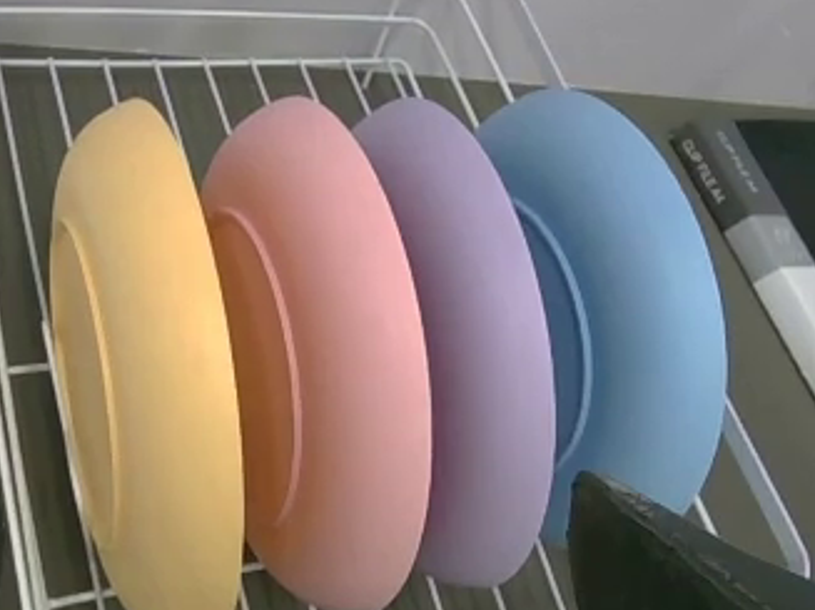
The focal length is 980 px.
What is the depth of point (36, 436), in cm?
43.6
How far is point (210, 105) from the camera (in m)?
0.57
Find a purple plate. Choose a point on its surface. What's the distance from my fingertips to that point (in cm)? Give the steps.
Where the fingertips would meet: pixel (280, 500), depth ≈ 14.9 cm
Purple plate: pixel (492, 374), depth ≈ 30.9 cm
Forward = object depth - fingertip depth = 30.9 - 14.9 = 16.0 cm
Right of the fingertips ≈ 6.8 cm
Down from the fingertips ≈ -1.9 cm
Total distance = √(forward² + right² + down²) = √(16.0² + 6.8² + (-1.9)²) = 17.5 cm
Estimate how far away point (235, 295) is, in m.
0.34
